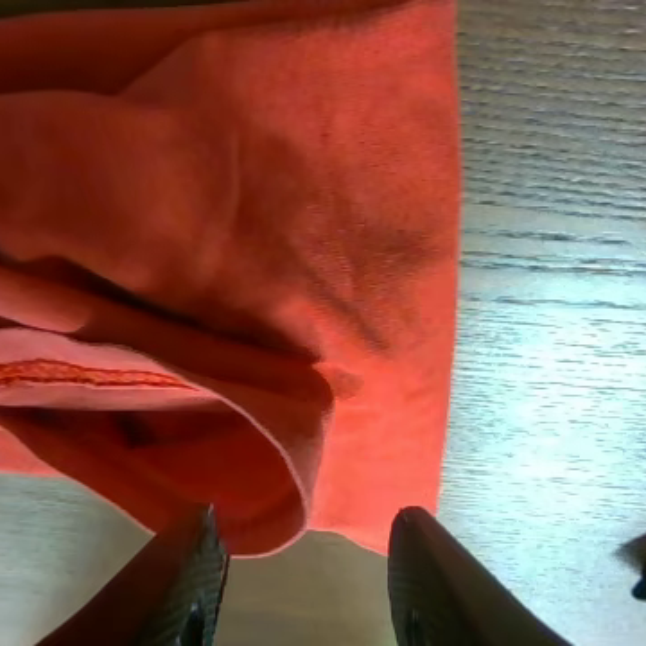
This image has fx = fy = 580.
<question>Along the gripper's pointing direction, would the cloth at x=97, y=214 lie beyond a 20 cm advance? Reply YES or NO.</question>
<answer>NO</answer>
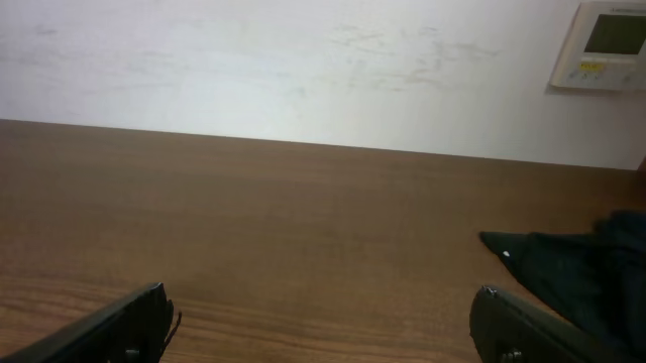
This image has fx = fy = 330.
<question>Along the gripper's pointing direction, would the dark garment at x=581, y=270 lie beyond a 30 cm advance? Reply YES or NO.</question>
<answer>NO</answer>
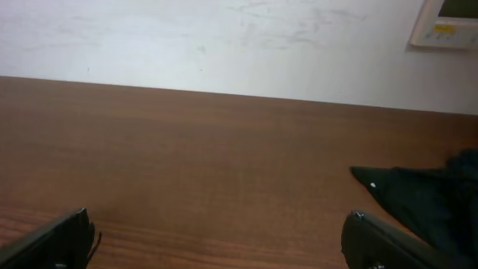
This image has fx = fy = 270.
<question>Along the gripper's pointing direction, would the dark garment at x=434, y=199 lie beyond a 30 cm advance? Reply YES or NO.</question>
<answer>NO</answer>
